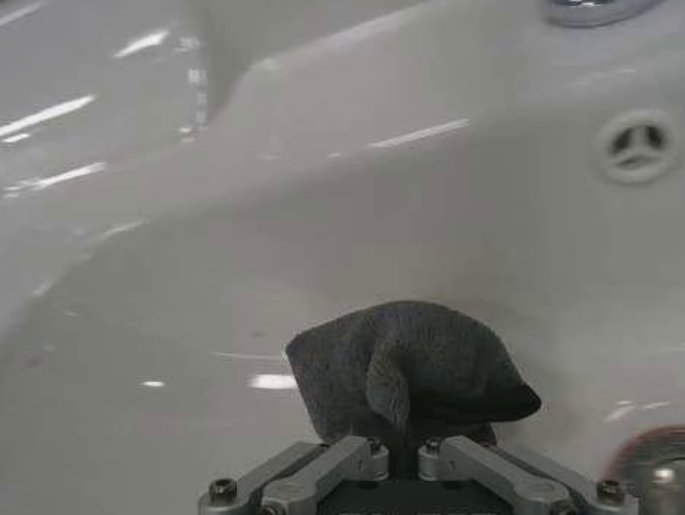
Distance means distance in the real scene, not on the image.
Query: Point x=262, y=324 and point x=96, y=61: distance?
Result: 6.4 inches
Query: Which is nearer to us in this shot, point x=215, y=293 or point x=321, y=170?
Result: Point x=321, y=170
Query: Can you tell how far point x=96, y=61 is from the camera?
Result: 12.2 inches
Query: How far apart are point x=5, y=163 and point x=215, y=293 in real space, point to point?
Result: 6.1 inches
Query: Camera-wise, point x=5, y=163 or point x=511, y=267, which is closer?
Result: Point x=511, y=267
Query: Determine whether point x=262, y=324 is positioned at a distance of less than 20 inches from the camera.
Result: Yes
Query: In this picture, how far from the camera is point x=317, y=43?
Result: 11.5 inches
